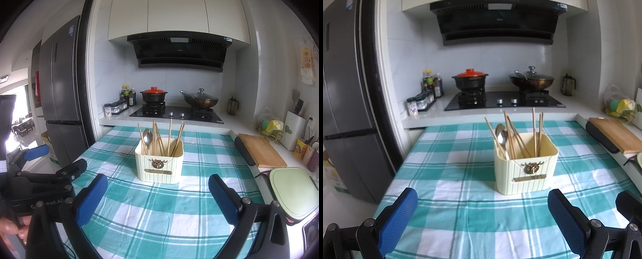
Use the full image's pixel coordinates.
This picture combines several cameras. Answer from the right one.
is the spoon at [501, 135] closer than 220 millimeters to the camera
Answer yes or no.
No
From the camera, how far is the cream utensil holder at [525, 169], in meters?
Around 0.364 meters
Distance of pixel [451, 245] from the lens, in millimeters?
Around 272 millimeters
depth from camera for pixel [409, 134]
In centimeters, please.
Around 88.5 centimeters
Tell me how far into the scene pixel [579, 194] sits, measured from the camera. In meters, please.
Around 0.367 meters
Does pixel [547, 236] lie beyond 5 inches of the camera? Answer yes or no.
Yes
